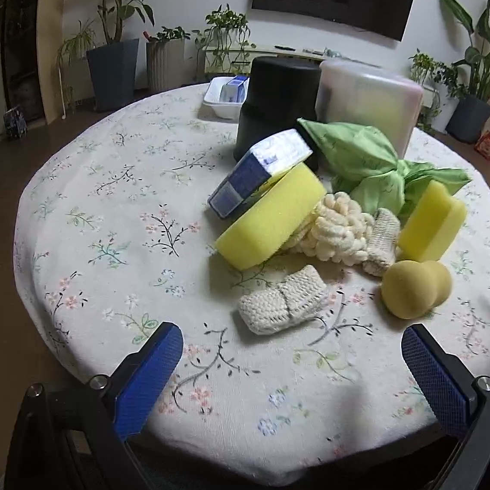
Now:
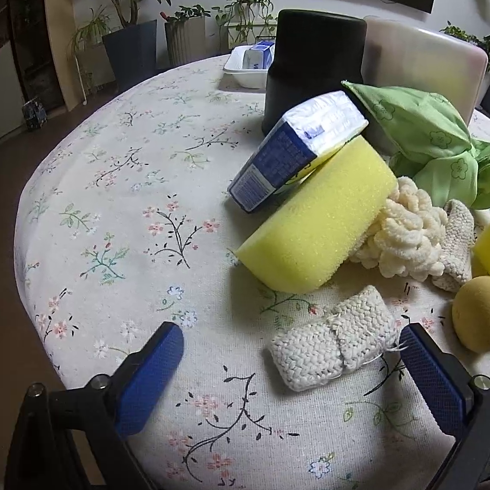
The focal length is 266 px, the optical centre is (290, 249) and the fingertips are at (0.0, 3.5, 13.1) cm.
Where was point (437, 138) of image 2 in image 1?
[369, 161]
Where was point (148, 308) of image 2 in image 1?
[147, 285]
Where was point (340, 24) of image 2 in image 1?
[299, 73]
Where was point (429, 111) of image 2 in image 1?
[362, 141]
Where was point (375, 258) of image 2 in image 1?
[313, 247]
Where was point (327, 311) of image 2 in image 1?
[278, 282]
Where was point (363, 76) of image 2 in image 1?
[317, 112]
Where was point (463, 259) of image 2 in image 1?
[387, 250]
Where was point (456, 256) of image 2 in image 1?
[381, 248]
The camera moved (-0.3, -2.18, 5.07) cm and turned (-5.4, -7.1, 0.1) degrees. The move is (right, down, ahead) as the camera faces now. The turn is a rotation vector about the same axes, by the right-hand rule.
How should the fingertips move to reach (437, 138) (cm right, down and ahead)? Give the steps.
In image 1: (369, 161)
Lens distortion: too large to triangulate
Depth by eye ≈ 13.6 cm
Right of the camera ≈ 9.1 cm
Down from the camera ≈ -6.9 cm
Offset = (right, down, depth) - fingertips = (9.1, -6.9, 13.6) - (0.0, 3.5, 13.1) = (9.1, -10.4, 0.5) cm
If I closed now, would that point be between the fingertips? no
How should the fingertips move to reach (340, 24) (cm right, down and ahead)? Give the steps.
In image 1: (299, 73)
Lens distortion: too large to triangulate
Depth by eye ≈ 13.0 cm
Right of the camera ≈ 3.4 cm
Down from the camera ≈ -15.3 cm
Offset = (right, down, depth) - fingertips = (3.4, -15.3, 13.0) - (0.0, 3.5, 13.1) = (3.4, -18.8, -0.1) cm
If I closed now, would that point be between the fingertips? no
